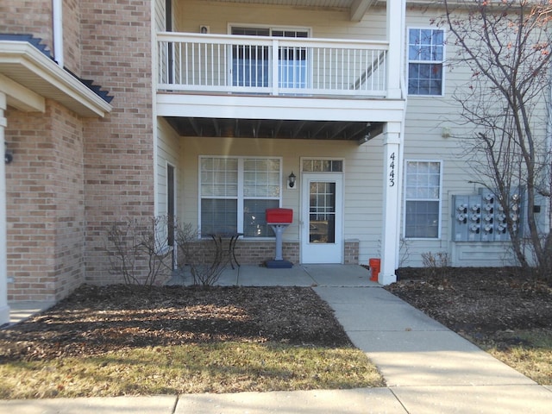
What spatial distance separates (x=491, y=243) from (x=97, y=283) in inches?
342

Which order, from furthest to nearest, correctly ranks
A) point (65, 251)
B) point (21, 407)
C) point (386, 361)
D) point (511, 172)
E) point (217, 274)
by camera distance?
point (511, 172) → point (217, 274) → point (65, 251) → point (386, 361) → point (21, 407)

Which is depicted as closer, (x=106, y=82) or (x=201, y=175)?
(x=106, y=82)

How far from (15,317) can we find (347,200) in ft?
21.7

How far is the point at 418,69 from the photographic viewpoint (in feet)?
28.5

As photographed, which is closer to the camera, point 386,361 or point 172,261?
point 386,361

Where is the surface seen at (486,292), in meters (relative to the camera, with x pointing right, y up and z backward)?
(3.60, -1.46, -6.23)

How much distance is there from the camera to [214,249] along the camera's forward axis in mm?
8312

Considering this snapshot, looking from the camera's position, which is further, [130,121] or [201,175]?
[201,175]

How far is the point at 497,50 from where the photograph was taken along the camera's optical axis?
875cm

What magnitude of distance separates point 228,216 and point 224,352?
199 inches

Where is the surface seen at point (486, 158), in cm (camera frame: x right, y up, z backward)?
(508, 118, -884)

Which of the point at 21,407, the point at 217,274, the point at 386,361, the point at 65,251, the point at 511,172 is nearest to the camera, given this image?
the point at 21,407

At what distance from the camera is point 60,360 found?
11.1ft

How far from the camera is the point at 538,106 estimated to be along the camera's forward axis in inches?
349

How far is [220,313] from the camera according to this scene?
482cm

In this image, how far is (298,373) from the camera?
10.6 ft

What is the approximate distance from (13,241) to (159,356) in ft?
10.1

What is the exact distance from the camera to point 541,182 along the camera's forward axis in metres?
7.64

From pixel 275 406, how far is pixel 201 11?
26.9 feet

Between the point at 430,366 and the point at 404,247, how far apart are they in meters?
5.61

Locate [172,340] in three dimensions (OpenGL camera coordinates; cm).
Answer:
(-110, -142, -390)

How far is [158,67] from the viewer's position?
6.34 m
